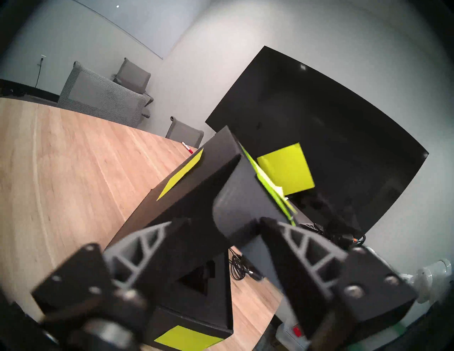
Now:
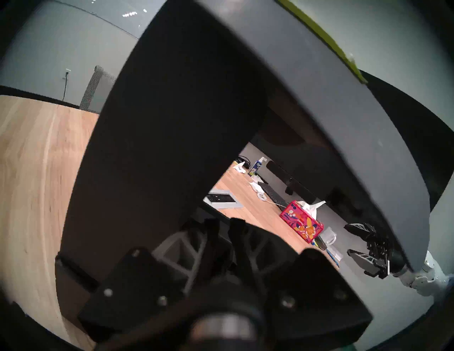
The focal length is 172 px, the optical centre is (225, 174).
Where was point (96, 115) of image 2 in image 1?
[75, 114]
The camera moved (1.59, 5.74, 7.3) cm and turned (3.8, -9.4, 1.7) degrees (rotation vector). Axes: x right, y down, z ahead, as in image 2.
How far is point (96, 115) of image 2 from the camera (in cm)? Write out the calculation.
Same point in image 1: (75, 114)
Lens distortion: too large to triangulate
Estimated depth: about 67.6 cm
